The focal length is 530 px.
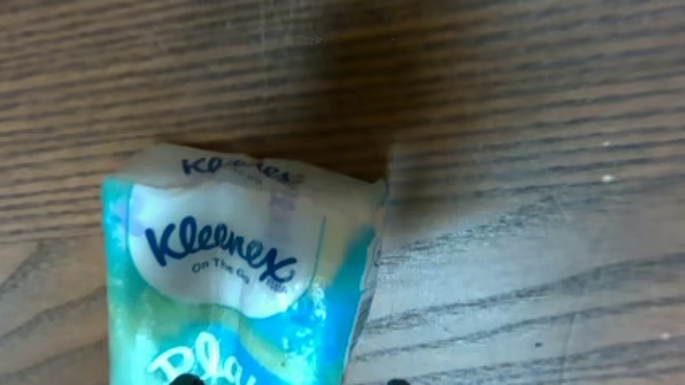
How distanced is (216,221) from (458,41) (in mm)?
55

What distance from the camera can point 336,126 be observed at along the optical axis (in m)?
0.11

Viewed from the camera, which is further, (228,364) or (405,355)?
(405,355)

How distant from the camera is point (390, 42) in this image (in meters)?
0.10

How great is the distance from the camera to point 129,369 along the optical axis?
0.10m

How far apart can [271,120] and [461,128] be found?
0.126ft

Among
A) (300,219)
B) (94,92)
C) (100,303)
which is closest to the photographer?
(300,219)

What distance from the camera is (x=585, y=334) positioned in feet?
0.40

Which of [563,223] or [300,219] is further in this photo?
[563,223]

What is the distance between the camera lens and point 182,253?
9.3cm

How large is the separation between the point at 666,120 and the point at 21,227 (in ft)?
0.48

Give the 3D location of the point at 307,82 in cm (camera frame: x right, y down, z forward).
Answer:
(-0.7, -2.2, 10.6)

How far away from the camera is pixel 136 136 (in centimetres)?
11.4

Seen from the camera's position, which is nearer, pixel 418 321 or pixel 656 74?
pixel 656 74

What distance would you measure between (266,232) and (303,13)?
0.140ft

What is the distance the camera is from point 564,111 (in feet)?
0.34

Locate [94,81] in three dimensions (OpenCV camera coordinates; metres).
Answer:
(-0.054, -0.024, 0.110)

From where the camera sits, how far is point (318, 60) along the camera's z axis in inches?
4.11

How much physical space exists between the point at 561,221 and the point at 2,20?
0.12 metres

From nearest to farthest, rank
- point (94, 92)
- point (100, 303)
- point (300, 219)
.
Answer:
point (300, 219)
point (94, 92)
point (100, 303)

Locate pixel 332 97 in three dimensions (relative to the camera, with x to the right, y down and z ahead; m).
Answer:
(-0.002, -0.019, 0.107)

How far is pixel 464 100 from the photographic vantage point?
0.10m

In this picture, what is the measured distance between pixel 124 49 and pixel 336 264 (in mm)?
63
